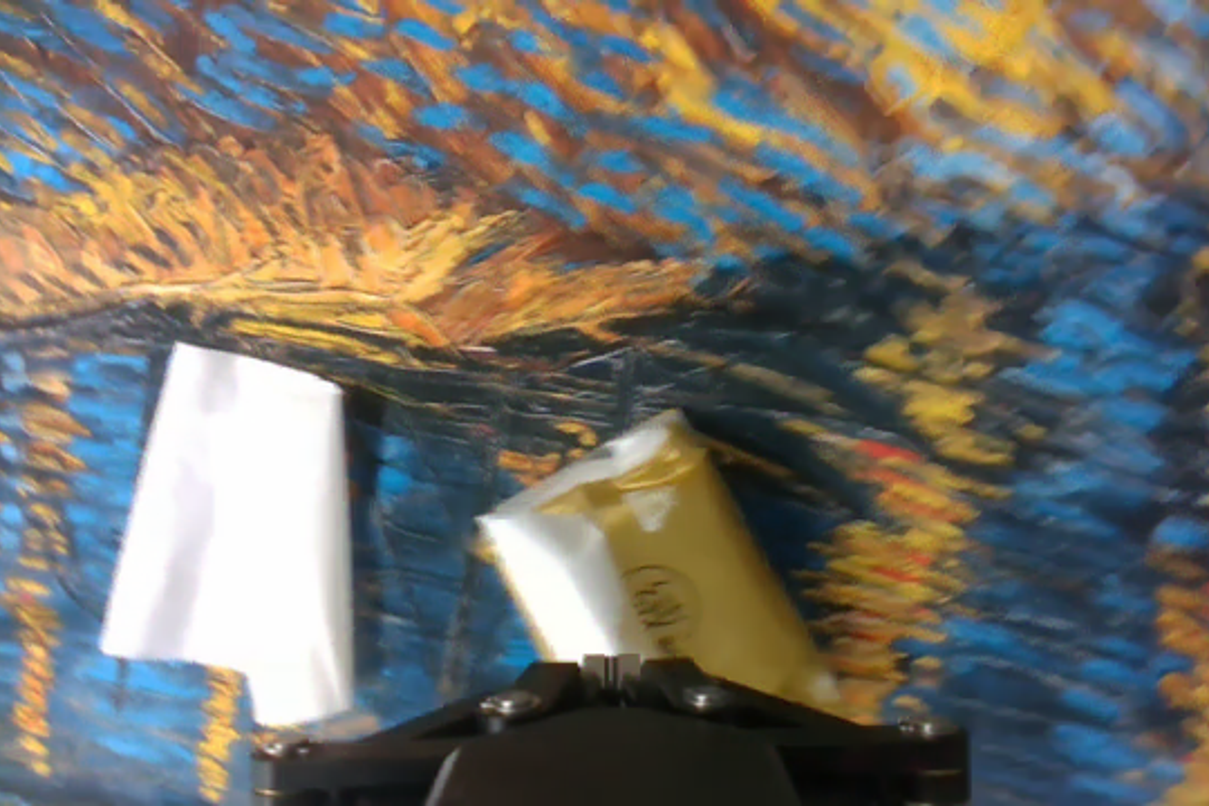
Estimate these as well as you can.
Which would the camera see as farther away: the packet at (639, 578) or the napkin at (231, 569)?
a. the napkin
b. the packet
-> a
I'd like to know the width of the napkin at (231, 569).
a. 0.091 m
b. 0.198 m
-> a
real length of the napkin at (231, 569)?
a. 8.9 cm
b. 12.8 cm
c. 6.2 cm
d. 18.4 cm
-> b
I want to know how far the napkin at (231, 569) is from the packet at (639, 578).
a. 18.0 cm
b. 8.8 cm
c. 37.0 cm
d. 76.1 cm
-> a
